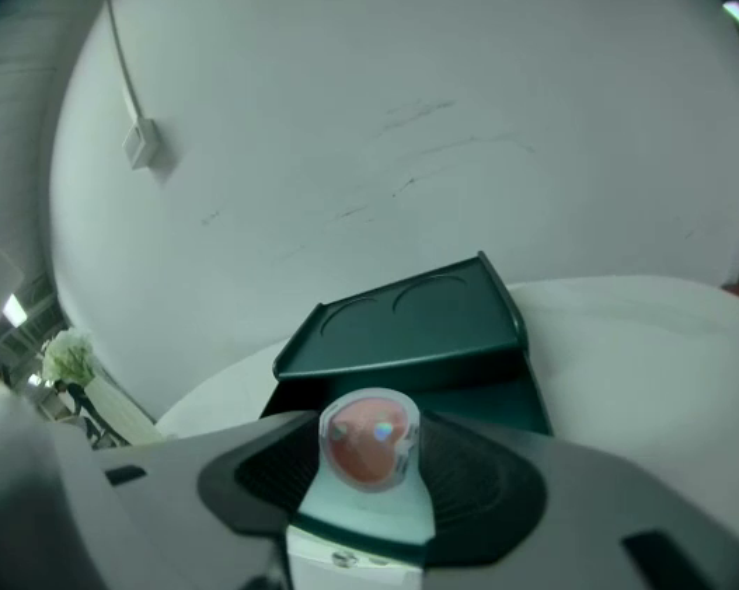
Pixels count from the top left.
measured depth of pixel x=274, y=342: 0.488 metres
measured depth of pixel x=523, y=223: 0.286 metres
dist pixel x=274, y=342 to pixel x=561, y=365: 0.539 metres
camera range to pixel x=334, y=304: 0.303 metres
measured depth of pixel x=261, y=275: 0.405 metres
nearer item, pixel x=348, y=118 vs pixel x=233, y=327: pixel x=348, y=118
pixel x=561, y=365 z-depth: 0.149 metres
